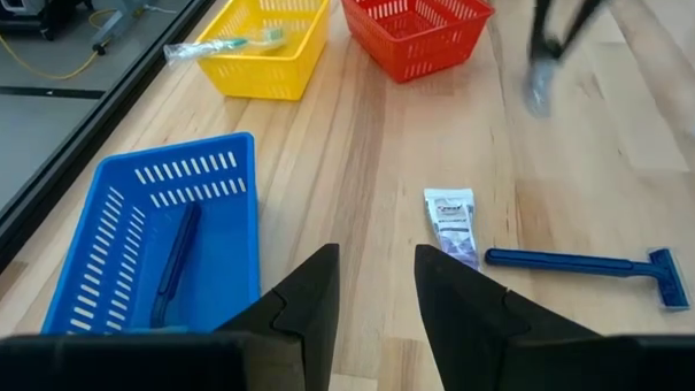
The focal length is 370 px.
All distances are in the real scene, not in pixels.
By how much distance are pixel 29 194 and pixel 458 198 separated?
0.351 metres

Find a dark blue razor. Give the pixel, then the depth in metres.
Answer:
(176, 265), 0.260 metres

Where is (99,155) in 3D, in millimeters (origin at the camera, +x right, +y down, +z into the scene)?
(-239, -38, 354)

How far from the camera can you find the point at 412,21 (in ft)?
1.512

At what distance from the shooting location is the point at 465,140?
1.081ft

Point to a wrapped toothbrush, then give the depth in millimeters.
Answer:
(222,44), 357 millimeters

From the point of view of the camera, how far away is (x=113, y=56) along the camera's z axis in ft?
7.081

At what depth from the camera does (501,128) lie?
13.24 inches

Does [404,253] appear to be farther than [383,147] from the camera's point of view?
No

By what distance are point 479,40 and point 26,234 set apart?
47.9cm

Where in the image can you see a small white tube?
(448, 220)

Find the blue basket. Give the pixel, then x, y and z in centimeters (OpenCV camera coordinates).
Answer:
(148,247), at (-15.1, 4.0, 28.0)

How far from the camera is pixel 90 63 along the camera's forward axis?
212.5cm

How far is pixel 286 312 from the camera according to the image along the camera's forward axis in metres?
0.066

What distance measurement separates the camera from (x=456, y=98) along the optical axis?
36.6 cm

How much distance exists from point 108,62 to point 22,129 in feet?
1.959

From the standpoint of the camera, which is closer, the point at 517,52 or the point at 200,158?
the point at 200,158

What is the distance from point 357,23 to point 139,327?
34.8 cm

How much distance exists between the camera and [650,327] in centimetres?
22.2

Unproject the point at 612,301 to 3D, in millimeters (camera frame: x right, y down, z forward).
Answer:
(168, 67, 233)
